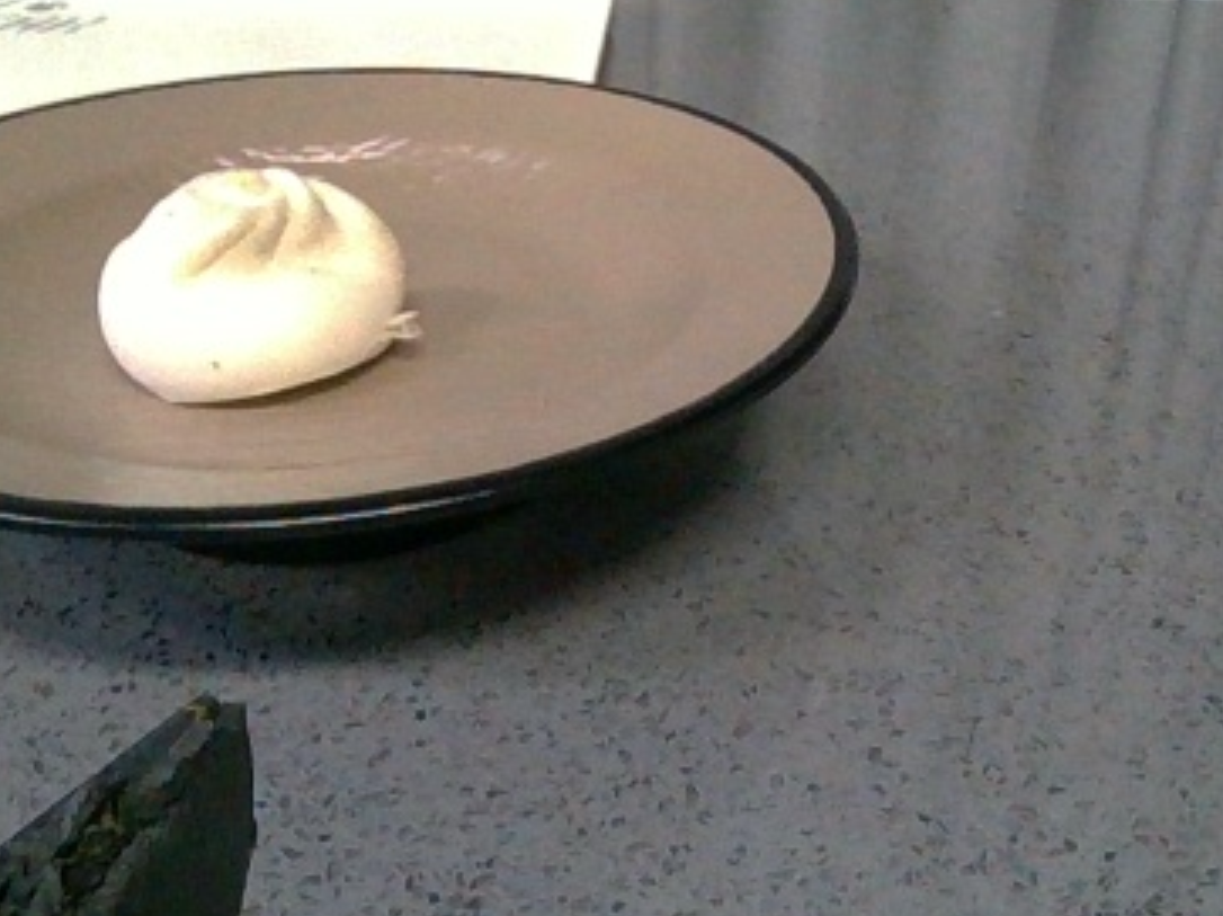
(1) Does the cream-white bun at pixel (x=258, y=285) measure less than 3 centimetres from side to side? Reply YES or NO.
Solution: NO
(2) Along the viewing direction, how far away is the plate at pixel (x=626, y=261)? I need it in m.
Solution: approximately 0.315 metres
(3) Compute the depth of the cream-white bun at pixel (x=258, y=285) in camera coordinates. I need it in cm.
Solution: approximately 25.0 centimetres
